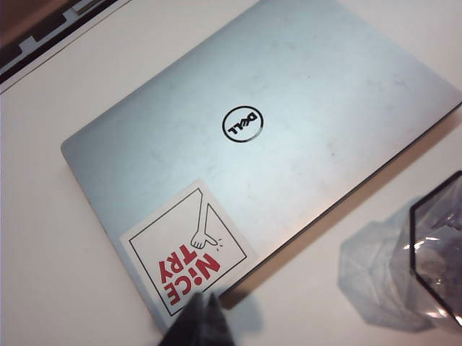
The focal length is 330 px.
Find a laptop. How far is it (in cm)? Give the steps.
Pixel: (289, 101)
Edges: (111, 241), (391, 41)
Span in pixels = sqrt((391 - 111)**2 + (241 - 41)**2) = 344 px
Real span ~ 32.2 cm
Distance = focal length * real span / span in pixels = 330 * 32.2 / 344 = 30.9 cm
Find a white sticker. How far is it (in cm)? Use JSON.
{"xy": [189, 249], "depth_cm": 27.9}
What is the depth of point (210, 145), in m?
0.312
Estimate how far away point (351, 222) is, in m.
0.282
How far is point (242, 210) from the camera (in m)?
0.283
